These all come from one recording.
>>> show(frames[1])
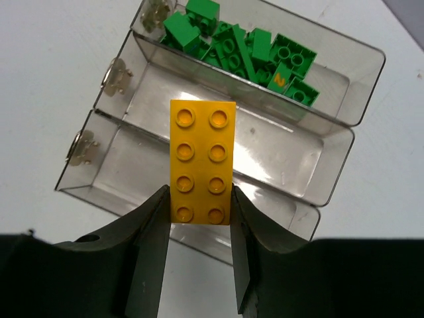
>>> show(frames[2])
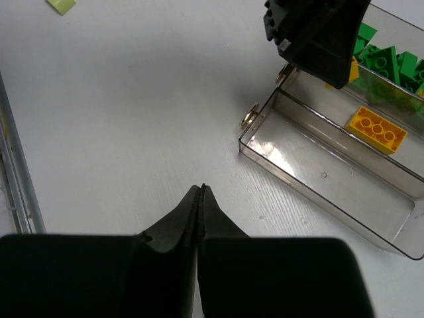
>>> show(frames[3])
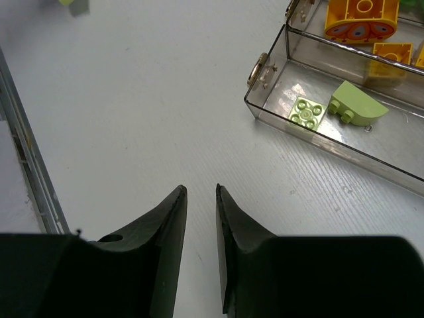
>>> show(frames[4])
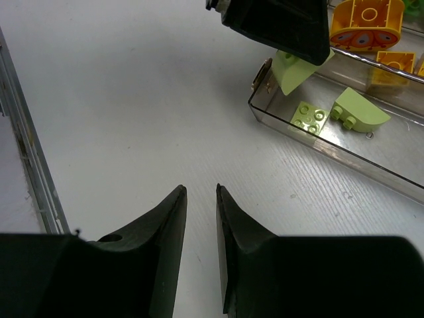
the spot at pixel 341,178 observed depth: 0.269 m
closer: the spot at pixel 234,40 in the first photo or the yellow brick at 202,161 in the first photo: the yellow brick at 202,161 in the first photo
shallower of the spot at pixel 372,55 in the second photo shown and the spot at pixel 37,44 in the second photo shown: the spot at pixel 372,55 in the second photo shown
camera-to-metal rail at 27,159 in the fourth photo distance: 0.406 m
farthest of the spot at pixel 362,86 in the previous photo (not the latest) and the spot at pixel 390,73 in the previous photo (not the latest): the spot at pixel 362,86 in the previous photo (not the latest)
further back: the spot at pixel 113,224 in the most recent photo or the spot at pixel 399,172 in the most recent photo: the spot at pixel 113,224 in the most recent photo
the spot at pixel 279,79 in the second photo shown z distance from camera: 0.337 m
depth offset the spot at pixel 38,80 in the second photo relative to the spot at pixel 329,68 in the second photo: 0.175 m
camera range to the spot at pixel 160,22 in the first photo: 0.263 m
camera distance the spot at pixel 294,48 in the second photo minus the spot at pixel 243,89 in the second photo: -0.161 m
